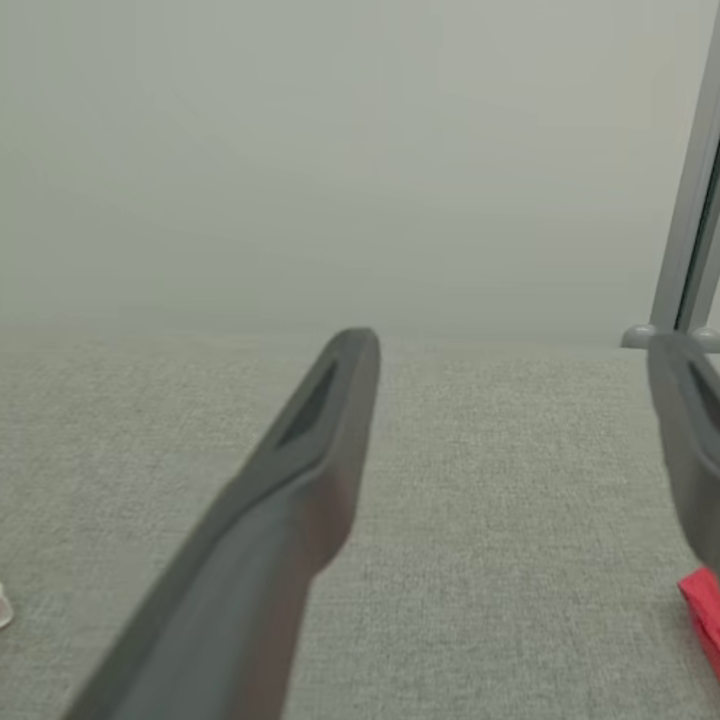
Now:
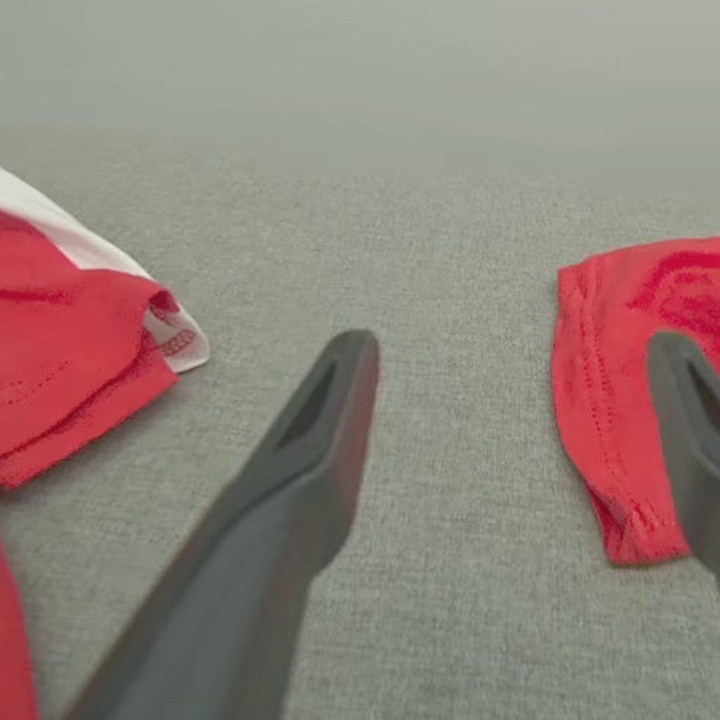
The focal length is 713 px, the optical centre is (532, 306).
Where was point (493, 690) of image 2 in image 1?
out of view
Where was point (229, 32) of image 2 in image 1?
[100, 206]
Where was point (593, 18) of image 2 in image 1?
[463, 177]
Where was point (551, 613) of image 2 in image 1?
out of view
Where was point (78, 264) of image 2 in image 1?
out of view
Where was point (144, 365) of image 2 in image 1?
out of view
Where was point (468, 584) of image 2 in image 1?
out of view
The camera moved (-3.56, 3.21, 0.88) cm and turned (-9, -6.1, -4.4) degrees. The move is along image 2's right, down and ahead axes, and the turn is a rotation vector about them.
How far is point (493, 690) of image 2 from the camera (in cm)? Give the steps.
Same point in image 1: out of view, so can't triangulate
Depth ≈ 16.7 cm
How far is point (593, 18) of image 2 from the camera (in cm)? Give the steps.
Same point in image 1: (463, 177)
Lens distortion: small
Corrected for the turn = (463, 177) rotated by (9, 6.1, 4.4) degrees = (553, 55)
Disparity in x = 553 − 593 = -40 px
Pixels from centre = 553 − 532 = 21 px
Depth = (focal length × move right − pixels from centre × move ahead) / disparity = (713 × (-3.56) − 21 × 0.88) / (-40) = (-2538.28 − 18.48) / (-40) = -2556.76 / (-40) = 63.9 cm
